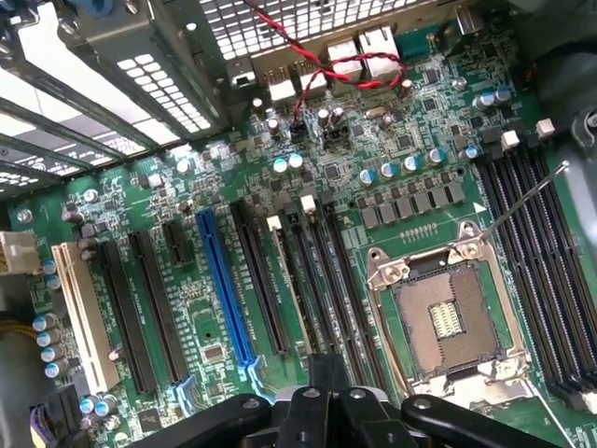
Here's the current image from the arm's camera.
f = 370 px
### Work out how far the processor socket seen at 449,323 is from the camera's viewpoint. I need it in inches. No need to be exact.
Approximately 8 inches

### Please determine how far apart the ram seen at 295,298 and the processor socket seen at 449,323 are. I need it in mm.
Approximately 90 millimeters

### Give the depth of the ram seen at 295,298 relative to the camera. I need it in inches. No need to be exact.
Approximately 8 inches

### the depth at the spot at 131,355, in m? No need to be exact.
Approximately 0.21 meters

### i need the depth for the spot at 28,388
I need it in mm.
Approximately 203 millimeters

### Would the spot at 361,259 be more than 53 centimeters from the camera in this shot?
No

